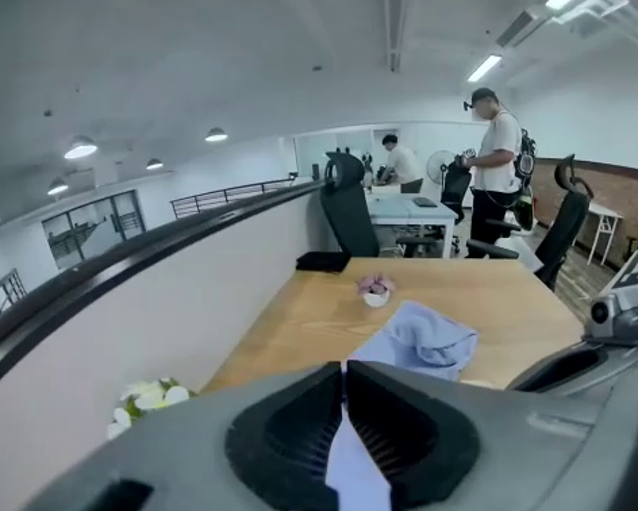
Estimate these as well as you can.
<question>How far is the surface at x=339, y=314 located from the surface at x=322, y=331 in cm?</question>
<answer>7</answer>
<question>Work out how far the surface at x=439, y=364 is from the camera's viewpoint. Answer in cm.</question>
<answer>28</answer>
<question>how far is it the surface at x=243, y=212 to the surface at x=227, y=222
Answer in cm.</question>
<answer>6</answer>
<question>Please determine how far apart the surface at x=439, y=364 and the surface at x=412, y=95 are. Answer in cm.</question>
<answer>557</answer>
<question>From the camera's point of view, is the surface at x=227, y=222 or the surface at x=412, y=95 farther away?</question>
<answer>surface at x=412, y=95</answer>
